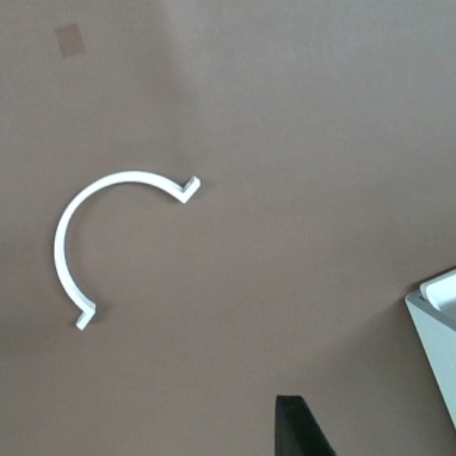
Q1. how much do i slide the jaws over and up or down so they're lined up on the curved strip
Use a full sentence.
A1. Aligning the claw with the curved strip in the gripper's own frame takes 42 millimetres to the right and 37 millimetres up.

Q2. Please estimate how far the curved strip lies ahead of the gripper tips along its pointing axis. Use a full sentence.
A2. Along the gripper's pointing direction, the curved strip lies ahead of the fingertips by 403 millimetres.

